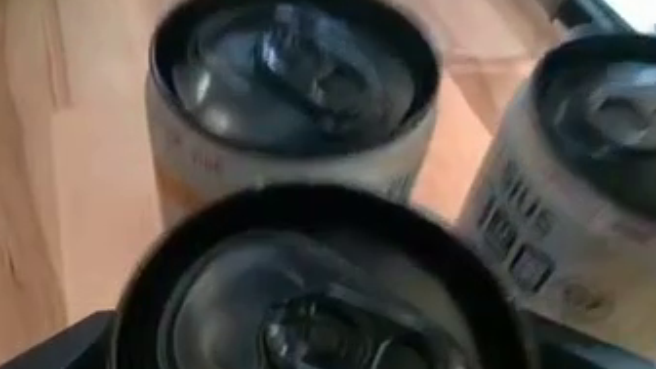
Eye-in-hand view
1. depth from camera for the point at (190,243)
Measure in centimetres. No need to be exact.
9 cm
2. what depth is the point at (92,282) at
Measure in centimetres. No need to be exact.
26 cm
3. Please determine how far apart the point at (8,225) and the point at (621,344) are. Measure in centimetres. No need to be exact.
25 cm
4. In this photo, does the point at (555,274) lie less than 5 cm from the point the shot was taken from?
No
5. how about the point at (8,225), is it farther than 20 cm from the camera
Yes
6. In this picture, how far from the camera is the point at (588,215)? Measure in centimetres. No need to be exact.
11 cm
